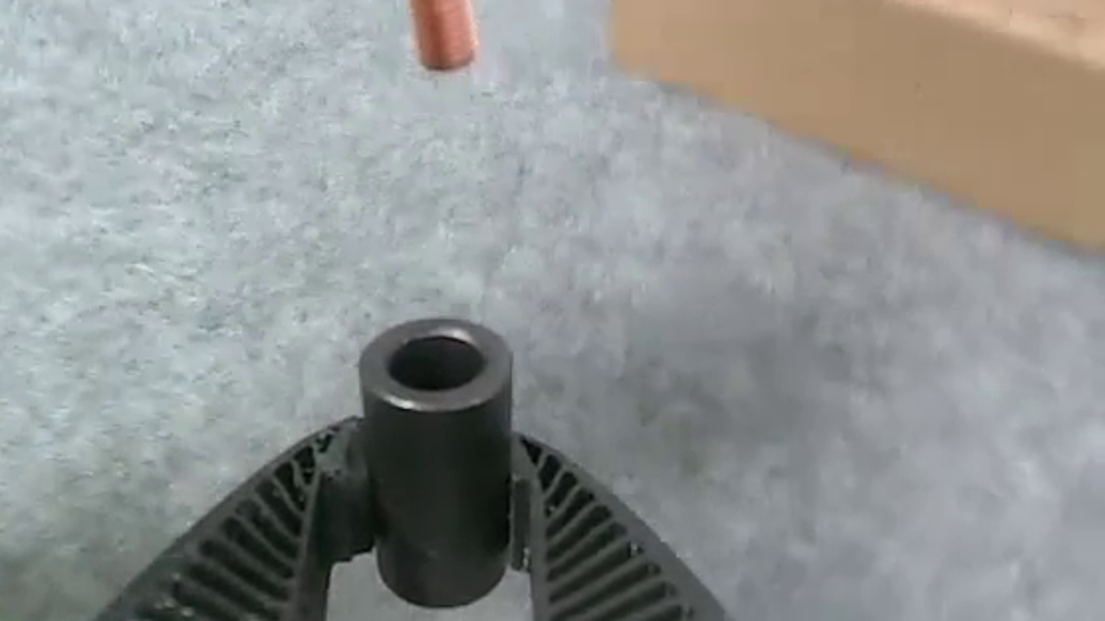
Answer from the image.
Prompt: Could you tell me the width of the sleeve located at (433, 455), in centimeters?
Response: Maybe 1.9 cm.

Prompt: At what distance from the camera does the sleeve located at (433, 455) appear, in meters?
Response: Roughly 0.112 m.

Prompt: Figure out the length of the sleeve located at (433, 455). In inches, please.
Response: Looks like 1.6 in.

